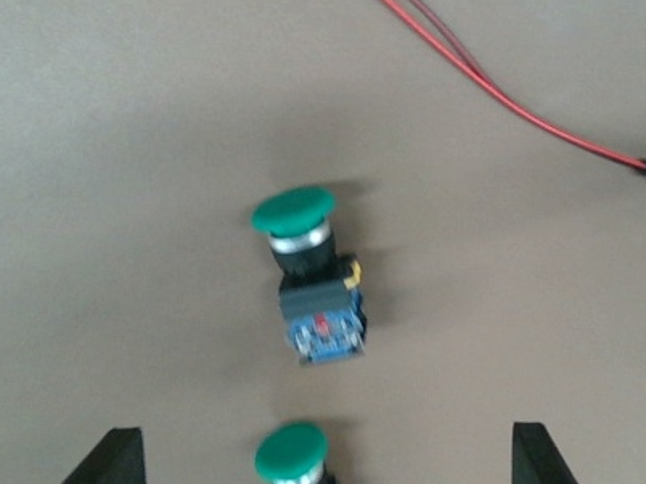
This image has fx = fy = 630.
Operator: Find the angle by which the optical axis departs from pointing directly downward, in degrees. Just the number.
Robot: 23
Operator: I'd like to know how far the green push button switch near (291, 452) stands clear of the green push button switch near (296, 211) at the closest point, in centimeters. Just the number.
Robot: 12
